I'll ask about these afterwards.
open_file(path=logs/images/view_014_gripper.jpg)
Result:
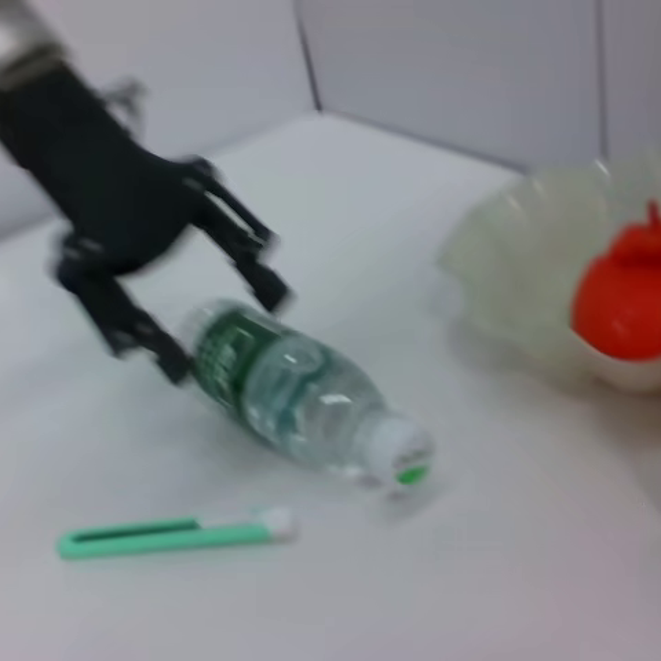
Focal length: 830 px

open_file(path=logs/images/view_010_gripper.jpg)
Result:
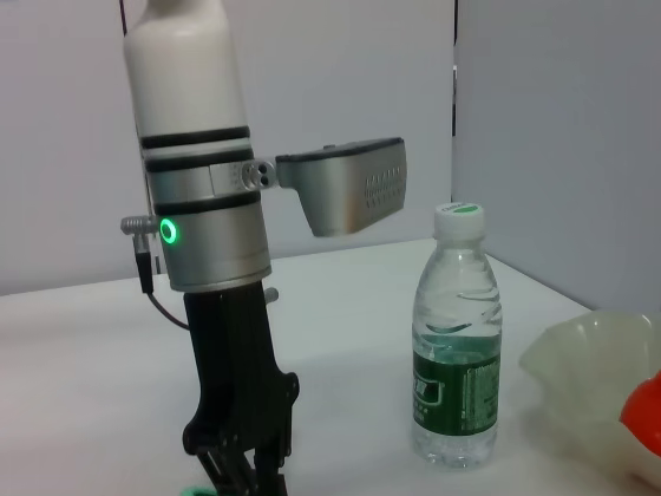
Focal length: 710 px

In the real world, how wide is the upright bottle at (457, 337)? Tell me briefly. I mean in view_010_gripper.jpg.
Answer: Somewhere near 5.9 cm.
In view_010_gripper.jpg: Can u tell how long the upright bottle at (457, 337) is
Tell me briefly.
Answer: 18.1 cm, roughly.
